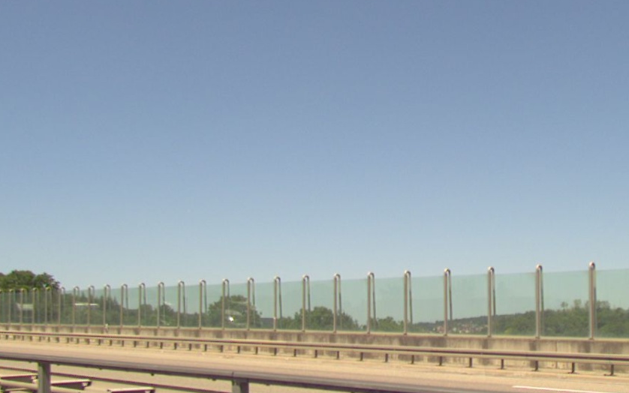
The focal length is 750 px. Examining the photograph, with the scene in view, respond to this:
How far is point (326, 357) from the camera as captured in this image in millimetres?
32178

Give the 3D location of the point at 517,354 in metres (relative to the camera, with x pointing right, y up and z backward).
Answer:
(7.13, -5.34, -25.38)

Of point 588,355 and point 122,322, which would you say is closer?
point 588,355

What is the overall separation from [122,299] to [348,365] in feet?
67.9

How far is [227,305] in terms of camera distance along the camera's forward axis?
38.3 meters

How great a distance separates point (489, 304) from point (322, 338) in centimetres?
870

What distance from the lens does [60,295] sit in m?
51.3

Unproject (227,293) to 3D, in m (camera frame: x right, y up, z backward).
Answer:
(-4.40, -4.81, -38.27)

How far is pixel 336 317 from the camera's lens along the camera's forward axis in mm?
32219

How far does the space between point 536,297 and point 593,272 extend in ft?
7.75

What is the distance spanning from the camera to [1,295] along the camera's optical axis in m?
58.5

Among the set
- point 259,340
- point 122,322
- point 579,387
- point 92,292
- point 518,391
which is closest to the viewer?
point 518,391

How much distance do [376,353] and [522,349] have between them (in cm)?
586

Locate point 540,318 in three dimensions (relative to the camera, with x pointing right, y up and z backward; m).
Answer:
(7.84, -4.09, -25.20)

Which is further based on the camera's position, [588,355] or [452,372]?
[452,372]

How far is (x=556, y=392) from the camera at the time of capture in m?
18.0

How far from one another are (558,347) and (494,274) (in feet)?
12.7

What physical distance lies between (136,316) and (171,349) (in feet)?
12.6

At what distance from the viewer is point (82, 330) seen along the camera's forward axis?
159ft

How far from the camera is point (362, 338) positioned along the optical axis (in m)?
31.0

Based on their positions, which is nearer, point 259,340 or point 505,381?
point 505,381

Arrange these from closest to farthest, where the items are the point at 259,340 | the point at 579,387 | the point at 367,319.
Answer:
the point at 579,387, the point at 367,319, the point at 259,340

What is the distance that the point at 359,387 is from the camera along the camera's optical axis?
18.9 metres
